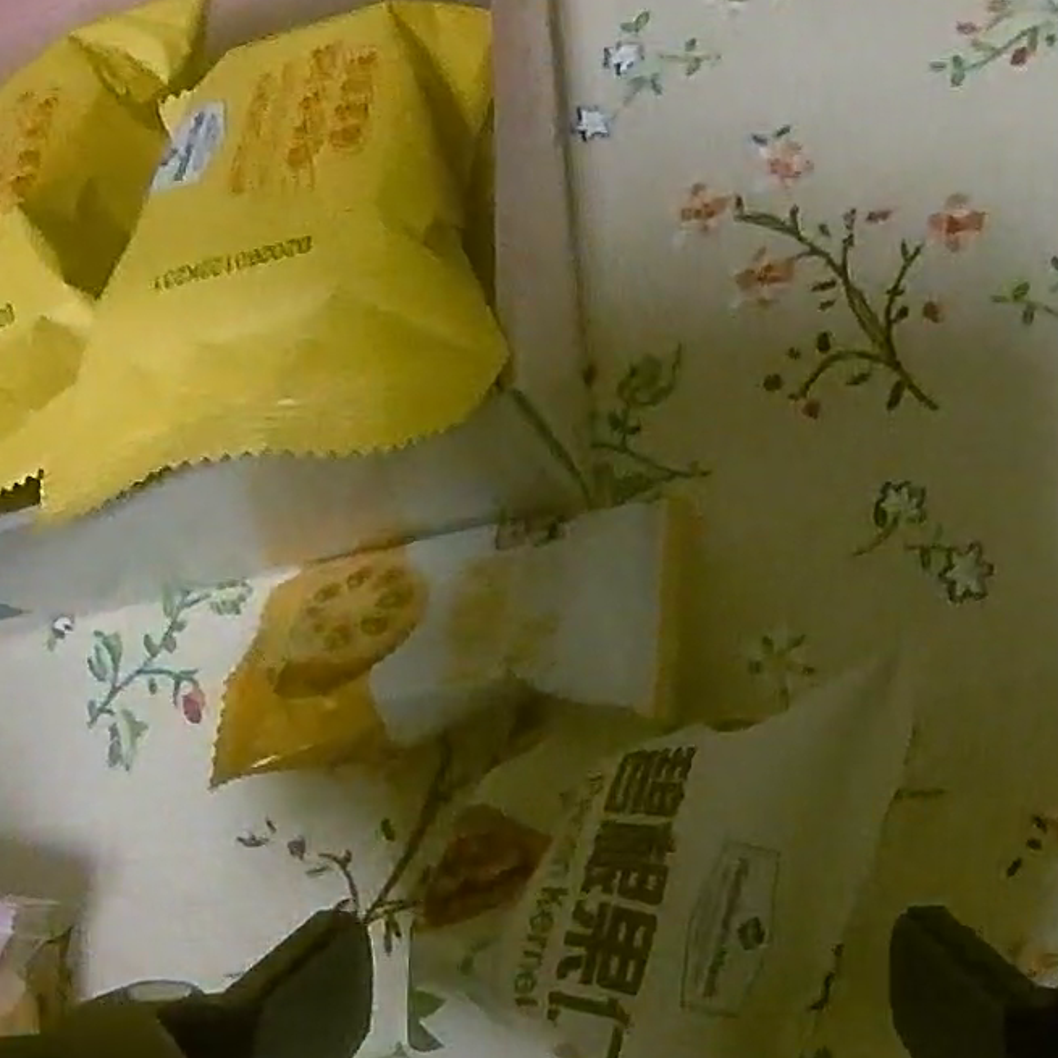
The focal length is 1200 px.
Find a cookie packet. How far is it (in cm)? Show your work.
Pixel: (375, 653)
Edges: (232, 672), (674, 606)
Apparent span = √((674 − 232)² + (672 − 606)²) = 447 px
True span ≈ 6.9 cm
Distance = focal length × true span ÷ apparent span = 1200 × 6.9 ÷ 447 = 18.5 cm
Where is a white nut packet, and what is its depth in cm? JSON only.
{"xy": [671, 937], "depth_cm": 11.9}
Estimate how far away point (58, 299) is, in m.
0.176
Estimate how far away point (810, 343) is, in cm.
19.7
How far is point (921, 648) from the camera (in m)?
0.182
